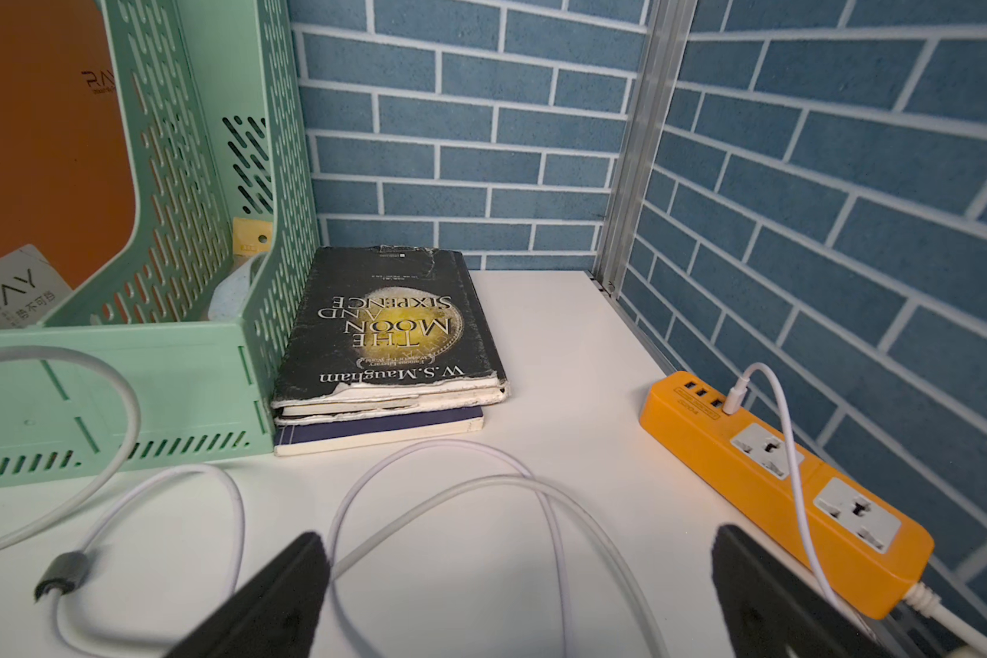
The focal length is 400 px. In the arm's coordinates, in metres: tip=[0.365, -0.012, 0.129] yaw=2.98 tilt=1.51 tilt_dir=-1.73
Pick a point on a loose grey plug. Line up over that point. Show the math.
Loose grey plug: pixel (62, 572)
Spot straight below the gripper: below the image
Gap right in the image ≈ -0.192 m
Gap up in the image ≈ 0.043 m
Image right, in the arm's axes = (cos(yaw), sin(yaw)) = (cos(2.98), sin(2.98)) = (-0.987, 0.161)
Image up, in the arm's axes = (-sin(yaw), cos(yaw)) = (-0.161, -0.987)
Move = gap right × image right + gap up × image up = -0.192 × (-0.987, 0.161) + 0.043 × (-0.161, -0.987) = (0.183, -0.073) m
New position = tip + move = (0.365, -0.012) + (0.183, -0.073) = (0.548, -0.085) m
Distance to move = √(0.183² + (-0.073)²) = 0.197 m
Lined up to begin with (within 0.02 m)? 0.197 ≥ 0.02, so no
